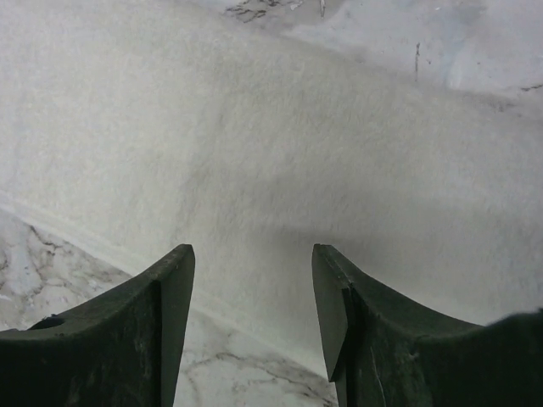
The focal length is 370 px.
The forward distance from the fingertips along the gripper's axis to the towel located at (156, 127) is 80 millimetres.
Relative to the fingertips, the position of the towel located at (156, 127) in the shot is higher.
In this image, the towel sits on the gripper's left.
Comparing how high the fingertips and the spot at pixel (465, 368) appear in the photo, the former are higher.
